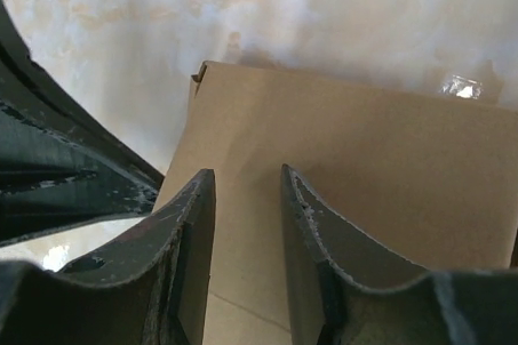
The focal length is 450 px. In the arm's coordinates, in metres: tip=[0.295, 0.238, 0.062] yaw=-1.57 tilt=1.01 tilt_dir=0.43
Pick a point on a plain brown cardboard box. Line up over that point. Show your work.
Plain brown cardboard box: at (448, 179)
Where the gripper would land: (263, 175)
Error right in the image: about 0.059 m
Error up in the image: about 0.003 m
Image right, in the arm's axes = (cos(yaw), sin(yaw)) = (cos(-1.57), sin(-1.57)) = (0.001, -1.000)
Image up, in the arm's axes = (-sin(yaw), cos(yaw)) = (1.000, 0.001)
Move = error right * image right + error up * image up = 0.059 * (0.001, -1.000) + 0.003 * (1.000, 0.001) = (0.003, -0.059) m
Target = tip + move = (0.295, 0.238) + (0.003, -0.059) = (0.298, 0.179) m
Length of the move = sqrt(0.003^2 + (-0.059)^2) = 0.059 m
Lined up to begin with (within 0.02 m)? 0.059 >= 0.02, so no
